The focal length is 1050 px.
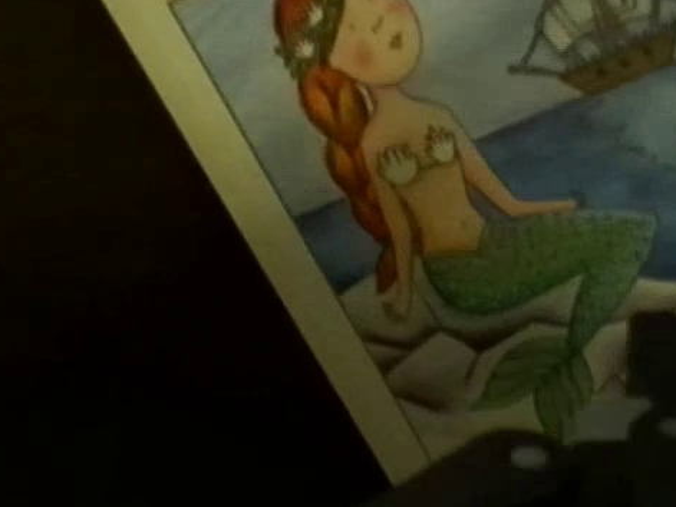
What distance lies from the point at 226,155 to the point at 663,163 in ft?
0.288

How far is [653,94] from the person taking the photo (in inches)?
7.27

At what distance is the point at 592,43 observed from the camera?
0.611ft

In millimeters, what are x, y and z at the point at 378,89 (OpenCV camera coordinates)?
(8, -31, 202)

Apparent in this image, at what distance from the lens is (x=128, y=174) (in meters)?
0.241

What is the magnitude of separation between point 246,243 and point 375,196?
0.042 m

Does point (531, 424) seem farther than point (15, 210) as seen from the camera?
No

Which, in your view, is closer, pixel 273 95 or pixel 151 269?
pixel 273 95

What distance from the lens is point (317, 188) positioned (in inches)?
8.47

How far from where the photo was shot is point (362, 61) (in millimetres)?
201

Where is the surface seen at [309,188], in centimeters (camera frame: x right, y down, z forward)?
(-0.5, -1.3, 21.6)

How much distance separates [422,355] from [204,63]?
0.242 feet

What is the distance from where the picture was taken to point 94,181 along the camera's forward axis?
24.4cm

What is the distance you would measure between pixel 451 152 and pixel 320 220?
0.106 feet

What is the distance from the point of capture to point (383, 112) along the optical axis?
20.4 cm

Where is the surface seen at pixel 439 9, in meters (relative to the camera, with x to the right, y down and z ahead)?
(0.019, -0.045, 0.193)

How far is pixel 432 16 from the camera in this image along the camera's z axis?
19.4 cm

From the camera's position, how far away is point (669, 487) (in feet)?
0.348

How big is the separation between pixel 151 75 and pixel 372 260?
57mm
